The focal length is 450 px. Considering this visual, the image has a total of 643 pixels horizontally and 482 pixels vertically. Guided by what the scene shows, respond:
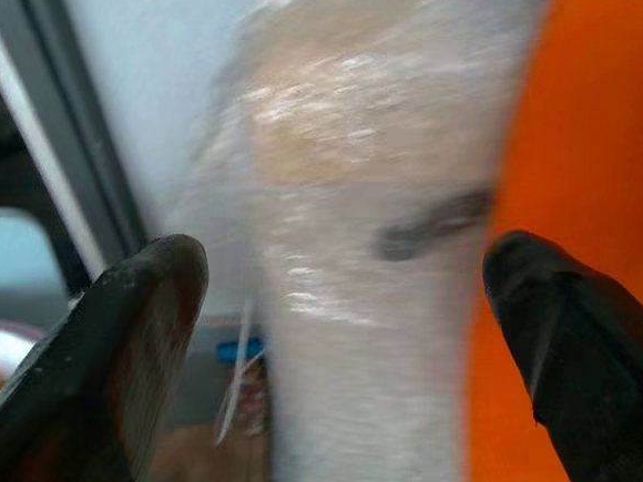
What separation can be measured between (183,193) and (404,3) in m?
0.118

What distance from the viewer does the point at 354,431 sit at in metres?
0.261

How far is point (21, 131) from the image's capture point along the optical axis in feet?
2.717

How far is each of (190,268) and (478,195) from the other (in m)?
0.122

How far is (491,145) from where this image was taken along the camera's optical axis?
0.167m

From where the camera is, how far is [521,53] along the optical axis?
0.509 feet

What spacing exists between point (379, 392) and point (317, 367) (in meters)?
0.034

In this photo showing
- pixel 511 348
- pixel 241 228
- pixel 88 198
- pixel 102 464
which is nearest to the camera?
pixel 102 464

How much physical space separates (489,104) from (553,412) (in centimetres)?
11.8

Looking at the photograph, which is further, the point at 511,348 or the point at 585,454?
the point at 511,348

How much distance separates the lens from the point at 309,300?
0.693ft

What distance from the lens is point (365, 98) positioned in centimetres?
16.4

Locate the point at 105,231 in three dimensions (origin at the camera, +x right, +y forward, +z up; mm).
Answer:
(-384, 801, 18)

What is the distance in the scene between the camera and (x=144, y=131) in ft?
2.449

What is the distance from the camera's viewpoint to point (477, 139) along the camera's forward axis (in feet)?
0.546

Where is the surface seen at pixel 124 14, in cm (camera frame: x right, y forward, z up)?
(-27.8, 62.9, 32.0)

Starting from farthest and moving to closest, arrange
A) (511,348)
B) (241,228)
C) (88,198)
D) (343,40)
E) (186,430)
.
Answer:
(186,430), (88,198), (241,228), (343,40), (511,348)

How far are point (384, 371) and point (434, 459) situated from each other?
0.254 feet

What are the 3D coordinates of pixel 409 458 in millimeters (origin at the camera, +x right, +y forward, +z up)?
(51, 264, -127)

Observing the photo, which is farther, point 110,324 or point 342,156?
point 342,156

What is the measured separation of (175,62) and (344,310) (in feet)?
1.969

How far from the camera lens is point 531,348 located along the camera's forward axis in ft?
0.270

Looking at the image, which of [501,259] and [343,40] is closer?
[501,259]
